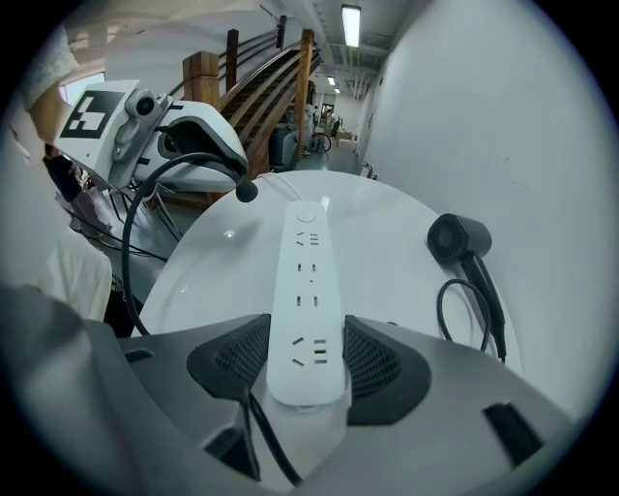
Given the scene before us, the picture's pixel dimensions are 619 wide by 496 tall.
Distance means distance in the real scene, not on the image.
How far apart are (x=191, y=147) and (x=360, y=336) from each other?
20.3 centimetres

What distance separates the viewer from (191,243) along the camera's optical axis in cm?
16.7

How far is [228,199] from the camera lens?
9.38 inches

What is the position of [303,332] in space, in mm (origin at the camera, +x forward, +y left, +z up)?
(93, 5, -61)

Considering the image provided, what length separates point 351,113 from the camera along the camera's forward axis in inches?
133.23

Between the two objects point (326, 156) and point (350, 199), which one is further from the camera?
point (326, 156)

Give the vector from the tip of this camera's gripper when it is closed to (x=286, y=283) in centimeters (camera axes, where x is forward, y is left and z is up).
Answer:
(0.6, 1.1, 2.3)

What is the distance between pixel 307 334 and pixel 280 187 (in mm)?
266

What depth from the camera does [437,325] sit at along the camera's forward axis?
126mm

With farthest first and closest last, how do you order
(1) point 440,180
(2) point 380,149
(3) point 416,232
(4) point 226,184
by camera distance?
(2) point 380,149
(1) point 440,180
(3) point 416,232
(4) point 226,184

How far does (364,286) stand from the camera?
0.161 m

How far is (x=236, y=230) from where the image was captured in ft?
0.628

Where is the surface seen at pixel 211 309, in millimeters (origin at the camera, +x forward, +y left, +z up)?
(120, 97, -63)

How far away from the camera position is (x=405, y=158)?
0.753 metres

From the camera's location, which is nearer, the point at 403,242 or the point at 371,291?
the point at 371,291

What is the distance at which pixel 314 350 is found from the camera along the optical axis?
0.276 feet

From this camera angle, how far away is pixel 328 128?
357.9 centimetres

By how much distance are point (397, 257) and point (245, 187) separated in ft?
0.725

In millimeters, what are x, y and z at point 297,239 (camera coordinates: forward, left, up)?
(134, 12, 5)

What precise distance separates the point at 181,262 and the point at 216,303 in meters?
0.081

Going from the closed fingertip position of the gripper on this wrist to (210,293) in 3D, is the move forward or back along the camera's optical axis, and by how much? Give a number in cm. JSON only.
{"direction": "forward", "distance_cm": 2.4}

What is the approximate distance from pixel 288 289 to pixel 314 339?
0.136ft

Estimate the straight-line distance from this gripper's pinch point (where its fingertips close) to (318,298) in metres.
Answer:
0.018

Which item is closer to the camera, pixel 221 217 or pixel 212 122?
pixel 212 122

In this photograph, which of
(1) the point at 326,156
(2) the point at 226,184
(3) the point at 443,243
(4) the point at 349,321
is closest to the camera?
(4) the point at 349,321

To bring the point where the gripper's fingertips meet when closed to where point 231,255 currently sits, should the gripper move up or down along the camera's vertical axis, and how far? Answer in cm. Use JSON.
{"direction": "up", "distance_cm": 4.1}

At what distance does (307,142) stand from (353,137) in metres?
2.391
